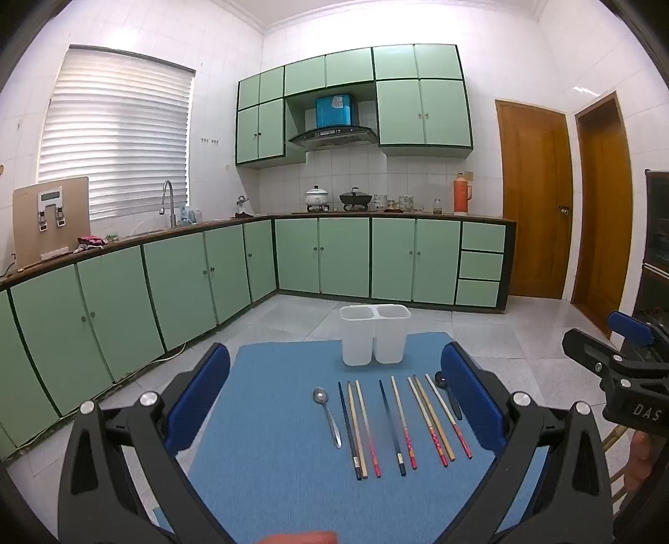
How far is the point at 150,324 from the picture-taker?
1213 mm

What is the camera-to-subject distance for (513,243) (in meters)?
1.680

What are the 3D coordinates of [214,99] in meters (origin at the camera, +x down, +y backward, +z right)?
(-1.813, -1.985, -1.263)

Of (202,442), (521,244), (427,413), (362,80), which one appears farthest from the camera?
(521,244)

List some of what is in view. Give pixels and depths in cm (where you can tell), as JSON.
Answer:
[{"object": "black spoon", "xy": [452, 399]}, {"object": "white two-compartment utensil holder", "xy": [374, 335], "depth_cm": 54.8}, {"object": "metal spoon", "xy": [327, 414], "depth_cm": 41.3}, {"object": "blue mat", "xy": [267, 440], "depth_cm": 35.1}]

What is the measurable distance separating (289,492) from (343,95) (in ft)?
8.894

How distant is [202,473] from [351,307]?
0.462 m

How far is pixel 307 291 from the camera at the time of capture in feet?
8.081

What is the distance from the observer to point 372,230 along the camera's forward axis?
2.080m

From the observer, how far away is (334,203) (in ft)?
8.872

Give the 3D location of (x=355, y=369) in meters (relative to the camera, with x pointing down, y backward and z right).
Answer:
(0.215, -0.555, 0.043)

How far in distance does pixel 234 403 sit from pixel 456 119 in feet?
7.485

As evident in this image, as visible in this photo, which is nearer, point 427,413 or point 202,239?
point 427,413

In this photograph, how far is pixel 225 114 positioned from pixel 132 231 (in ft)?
5.298

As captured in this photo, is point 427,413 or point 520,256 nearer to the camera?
point 427,413

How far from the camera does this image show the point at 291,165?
2.756 m

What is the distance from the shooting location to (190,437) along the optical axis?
0.070m

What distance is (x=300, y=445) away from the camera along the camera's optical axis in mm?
344
